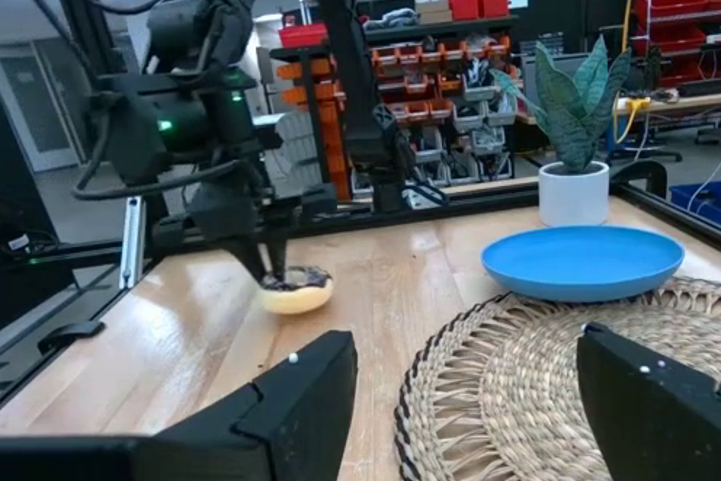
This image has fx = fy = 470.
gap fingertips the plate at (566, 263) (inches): 17.1
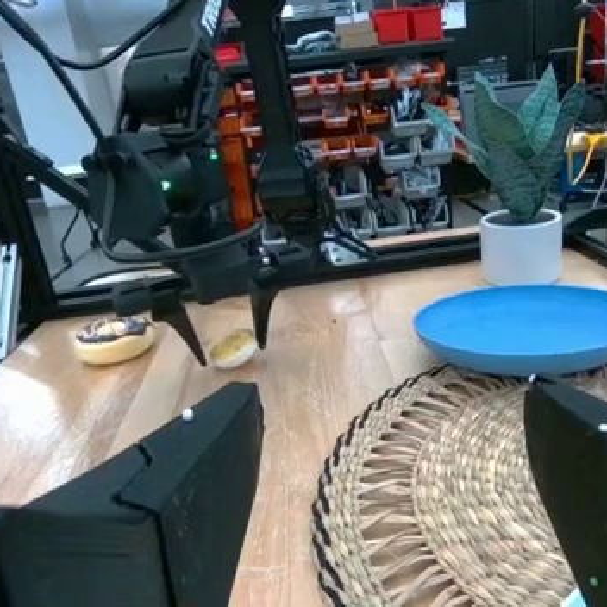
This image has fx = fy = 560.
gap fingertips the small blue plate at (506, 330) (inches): 17.2
